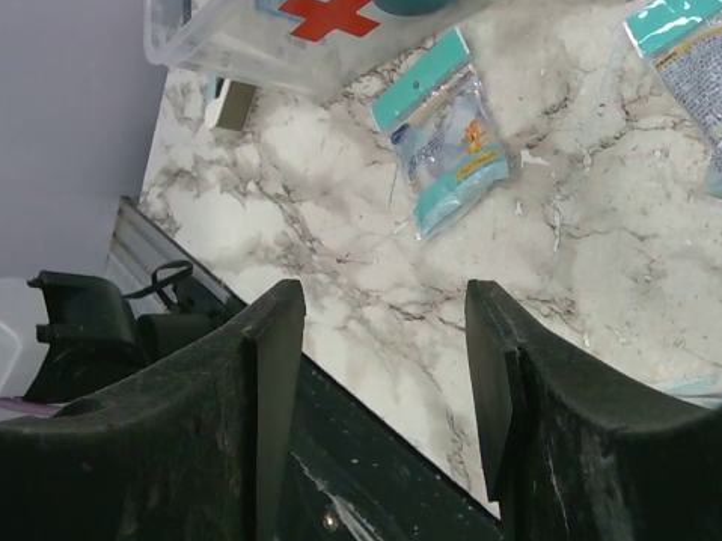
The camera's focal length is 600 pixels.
Which side of the small at column 446, row 148, left or right from the camera's view, is farther from the red cross at column 330, row 12 for a hand to reach in?
right

Would sliding the red cross at column 330, row 12 a little leftward in the image bring it nearer to the small at column 446, row 148?
no

